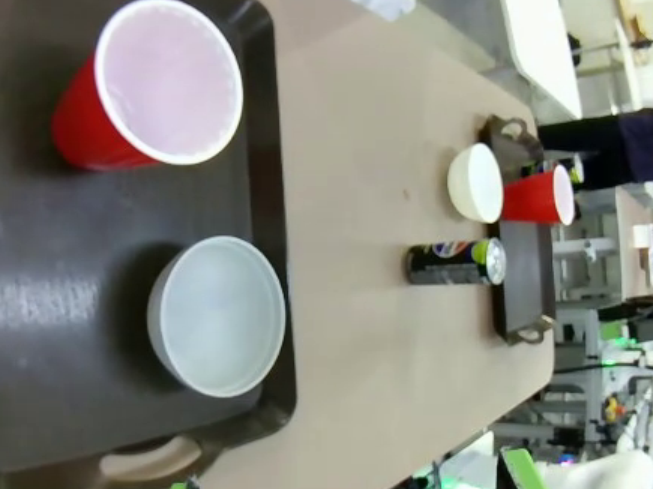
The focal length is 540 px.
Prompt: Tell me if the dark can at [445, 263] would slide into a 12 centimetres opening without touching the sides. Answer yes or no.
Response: Yes

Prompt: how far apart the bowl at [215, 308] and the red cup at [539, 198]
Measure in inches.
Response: roughly 26.2 inches

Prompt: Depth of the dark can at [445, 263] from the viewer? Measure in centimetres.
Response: Maybe 62.5 centimetres.

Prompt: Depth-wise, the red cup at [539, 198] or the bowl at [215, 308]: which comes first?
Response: The bowl is the nearer one.

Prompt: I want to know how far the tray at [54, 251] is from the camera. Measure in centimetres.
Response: Maybe 34.6 centimetres.

